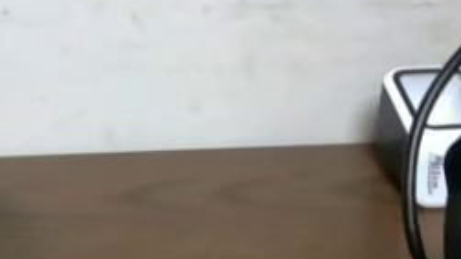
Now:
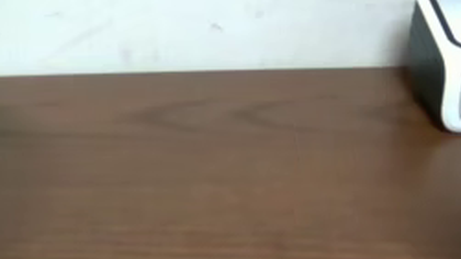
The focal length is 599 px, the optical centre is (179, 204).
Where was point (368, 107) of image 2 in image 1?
[342, 183]
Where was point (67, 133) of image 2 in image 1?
[51, 213]
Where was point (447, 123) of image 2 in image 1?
[418, 199]
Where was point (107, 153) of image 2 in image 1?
[90, 233]
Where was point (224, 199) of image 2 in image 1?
out of view
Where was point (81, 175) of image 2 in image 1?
[65, 256]
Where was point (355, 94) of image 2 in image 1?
[329, 171]
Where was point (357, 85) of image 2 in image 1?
[331, 162]
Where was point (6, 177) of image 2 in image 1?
out of view
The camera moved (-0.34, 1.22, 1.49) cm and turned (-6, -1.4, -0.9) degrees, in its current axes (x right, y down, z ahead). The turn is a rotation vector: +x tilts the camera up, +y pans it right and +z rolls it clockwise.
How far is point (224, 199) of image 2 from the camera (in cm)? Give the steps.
Same point in image 1: out of view, so can't triangulate
Depth by eye: about 41.2 cm
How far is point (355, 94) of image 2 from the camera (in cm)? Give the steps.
Same point in image 1: (329, 171)
Lens distortion: small
With the camera's turn undone = (329, 171) rotated by (6, 1.4, 0.9) degrees = (347, 110)
Disparity in y = 110 - 94 = 16 px
Pixels from centre = 110 - 204 = -94 px
Depth = (focal length * move down - pixels from centre * move ahead) / disparity = (599 * 1.22 - (-94) * 1.49) / 16 = (730.78 - (-140.06)) / 16 = 870.84 / 16 = 54.4 cm
